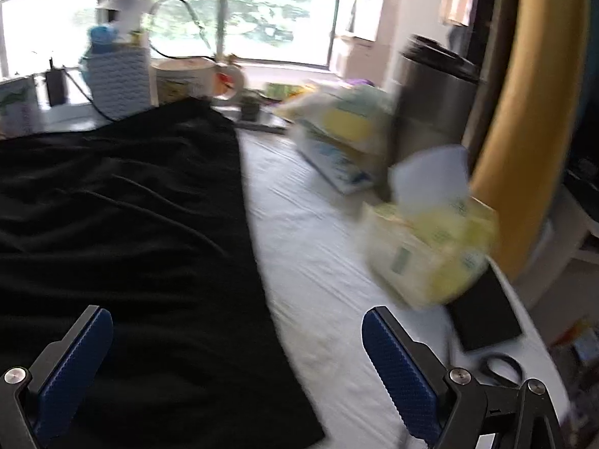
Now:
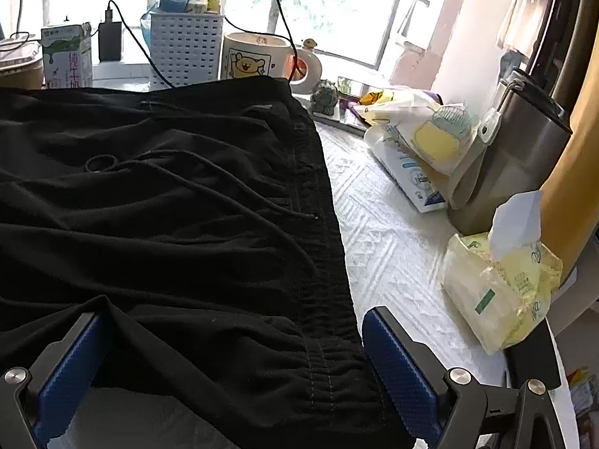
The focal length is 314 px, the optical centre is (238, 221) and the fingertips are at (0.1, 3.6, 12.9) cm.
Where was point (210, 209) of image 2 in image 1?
[135, 221]
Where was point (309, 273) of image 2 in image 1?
[220, 261]
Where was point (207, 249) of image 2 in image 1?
[133, 254]
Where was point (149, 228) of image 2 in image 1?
[90, 243]
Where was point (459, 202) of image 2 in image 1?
[380, 176]
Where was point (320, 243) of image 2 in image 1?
[230, 234]
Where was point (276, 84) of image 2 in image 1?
[197, 102]
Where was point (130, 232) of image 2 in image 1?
[75, 248]
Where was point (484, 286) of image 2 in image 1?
[398, 246]
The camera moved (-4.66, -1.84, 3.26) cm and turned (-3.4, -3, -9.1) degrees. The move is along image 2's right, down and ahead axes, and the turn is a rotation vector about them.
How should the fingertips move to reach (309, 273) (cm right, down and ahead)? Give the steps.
Match in image 1: (220, 261)
Lens distortion: small
With the camera's turn undone = (220, 261) rotated by (3.4, 3, 9.1) degrees = (232, 240)
Parallax in x = 232 − 309 = -77 px
Pixels from centre = 232 − 238 = -6 px
Depth = (focal length × move right − pixels from centre × move ahead) ÷ parallax = (314 × (-4.66) − (-6) × 3.26) ÷ (-77) = (-1463.24 − (-19.56)) ÷ (-77) = -1443.68 ÷ (-77) = 18.7 cm
Right of the camera ≈ 4.4 cm
Down from the camera ≈ 3.2 cm
Offset = (right, down, depth) − fingertips = (4.4, 3.2, 18.7) − (0.1, 3.6, 12.9) = (4.3, -0.4, 5.8) cm
If I closed now, would that point be between the fingertips? no
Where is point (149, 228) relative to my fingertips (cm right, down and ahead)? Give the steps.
Match in image 1: (90, 243)
Lens distortion: too large to triangulate
Depth by eye ≈ 19.2 cm
Right of the camera ≈ -5.6 cm
Down from the camera ≈ 0.4 cm
Offset = (right, down, depth) − fingertips = (-5.6, 0.4, 19.2) − (0.1, 3.6, 12.9) = (-5.7, -3.2, 6.3) cm
If I closed now, would that point be between the fingertips? no
